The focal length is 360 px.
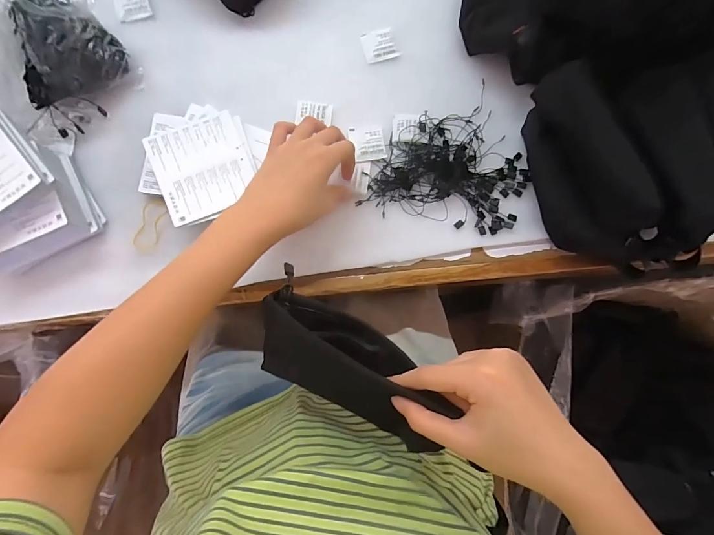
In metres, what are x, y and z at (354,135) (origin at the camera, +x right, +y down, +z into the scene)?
(-0.003, -0.149, 0.410)

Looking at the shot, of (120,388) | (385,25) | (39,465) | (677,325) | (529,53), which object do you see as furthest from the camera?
(677,325)

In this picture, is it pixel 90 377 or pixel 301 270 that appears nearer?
pixel 90 377

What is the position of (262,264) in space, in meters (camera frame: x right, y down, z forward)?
(-0.096, -0.003, 0.368)

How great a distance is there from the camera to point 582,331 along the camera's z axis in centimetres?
88.3

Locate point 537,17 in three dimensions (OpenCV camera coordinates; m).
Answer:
(0.185, -0.257, 0.374)

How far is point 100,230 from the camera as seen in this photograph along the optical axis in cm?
37.4

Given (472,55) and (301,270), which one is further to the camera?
(472,55)

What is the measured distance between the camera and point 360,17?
0.433 metres

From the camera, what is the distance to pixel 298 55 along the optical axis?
0.426 meters

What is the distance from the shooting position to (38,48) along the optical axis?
336 millimetres

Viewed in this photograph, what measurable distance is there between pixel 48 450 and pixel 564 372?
24.72 inches

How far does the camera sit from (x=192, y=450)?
364 mm

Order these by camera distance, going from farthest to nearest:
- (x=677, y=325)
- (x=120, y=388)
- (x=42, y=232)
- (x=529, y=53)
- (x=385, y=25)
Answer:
(x=677, y=325), (x=385, y=25), (x=529, y=53), (x=42, y=232), (x=120, y=388)

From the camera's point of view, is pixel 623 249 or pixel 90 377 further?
pixel 623 249

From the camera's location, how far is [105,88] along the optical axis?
1.271 feet

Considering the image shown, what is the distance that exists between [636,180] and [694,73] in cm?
10.3

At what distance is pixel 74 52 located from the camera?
35.4 centimetres

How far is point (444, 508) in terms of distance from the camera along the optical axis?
0.280m

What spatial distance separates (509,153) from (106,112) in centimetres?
45.0

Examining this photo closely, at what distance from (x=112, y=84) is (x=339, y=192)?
0.896 ft

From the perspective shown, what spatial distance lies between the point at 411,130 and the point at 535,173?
14.3cm

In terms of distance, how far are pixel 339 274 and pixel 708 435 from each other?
0.893 metres
